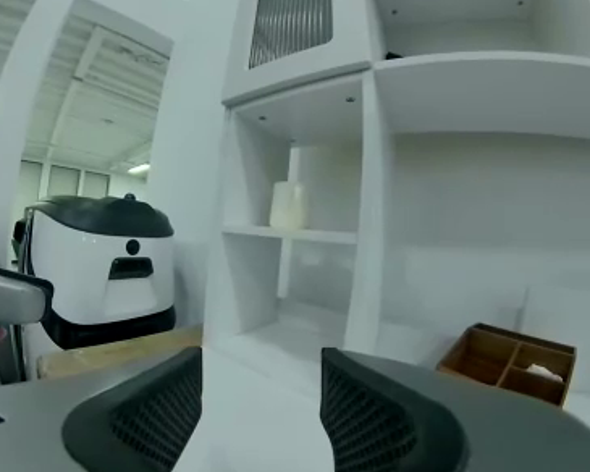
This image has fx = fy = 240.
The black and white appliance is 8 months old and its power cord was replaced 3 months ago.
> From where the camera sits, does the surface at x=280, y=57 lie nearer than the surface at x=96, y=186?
yep
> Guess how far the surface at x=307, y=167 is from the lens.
about 67.6 cm
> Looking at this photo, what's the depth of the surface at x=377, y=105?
about 32.2 cm
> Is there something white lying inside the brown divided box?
Yes, a small white item is lying in one of its compartments.
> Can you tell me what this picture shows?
A gripper's two dark fingers reach toward a white shelving unit holding a cream-colored object, with a black and white appliance on the left and a brown divided box on the right.
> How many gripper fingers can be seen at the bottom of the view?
There are two gripper fingers.
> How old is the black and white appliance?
8 months old
